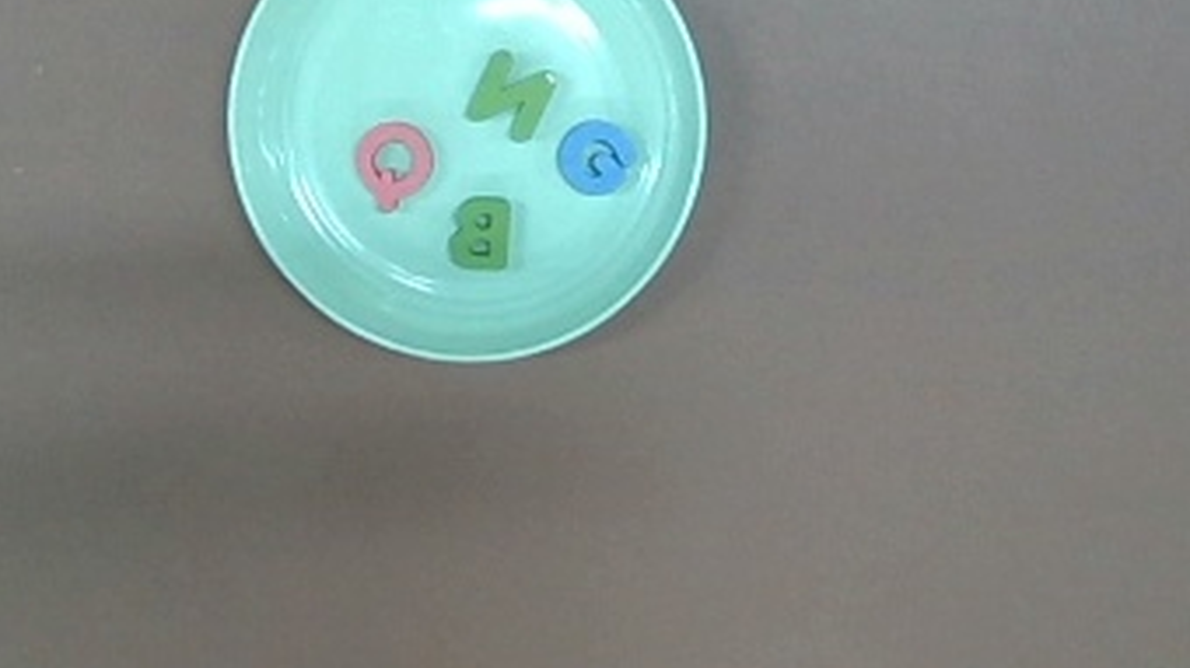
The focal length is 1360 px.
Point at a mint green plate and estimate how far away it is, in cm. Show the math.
Pixel: (467, 85)
Edges: (229, 122), (705, 122)
Size in the image = 705 - 229 = 476 px
Physical size ≈ 19.8 cm
Depth = focal length * physical size / size in the image = 1360 * 19.8 / 476 = 56.6 cm
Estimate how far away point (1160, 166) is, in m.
0.588
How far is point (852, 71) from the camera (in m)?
0.583
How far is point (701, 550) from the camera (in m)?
0.616
